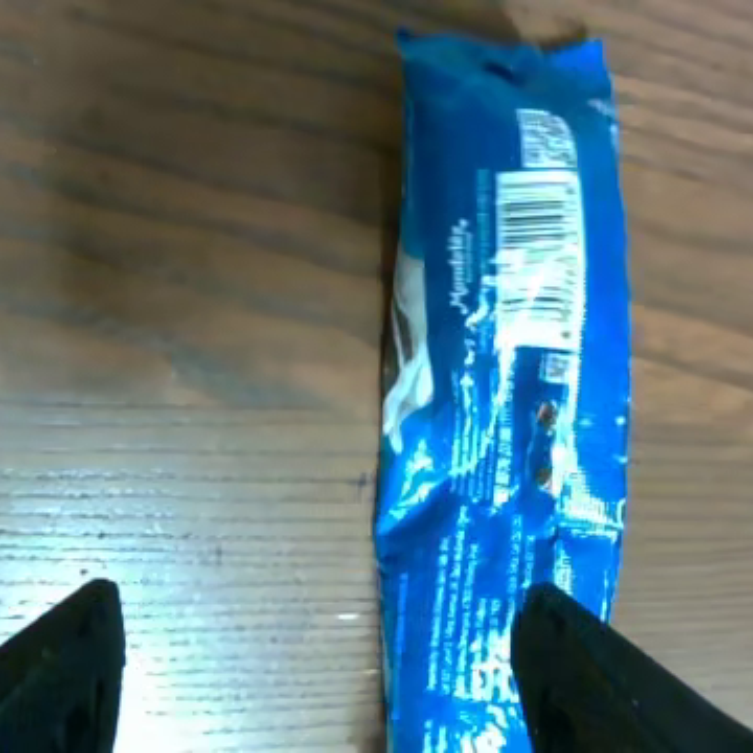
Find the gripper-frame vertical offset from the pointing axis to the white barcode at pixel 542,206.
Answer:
Up: 0.045 m
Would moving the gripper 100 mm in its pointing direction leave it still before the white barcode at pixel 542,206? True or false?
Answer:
False
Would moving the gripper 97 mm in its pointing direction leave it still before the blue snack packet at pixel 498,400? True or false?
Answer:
False
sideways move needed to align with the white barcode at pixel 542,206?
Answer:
Right: 0.044 m
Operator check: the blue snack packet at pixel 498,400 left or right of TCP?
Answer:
Right
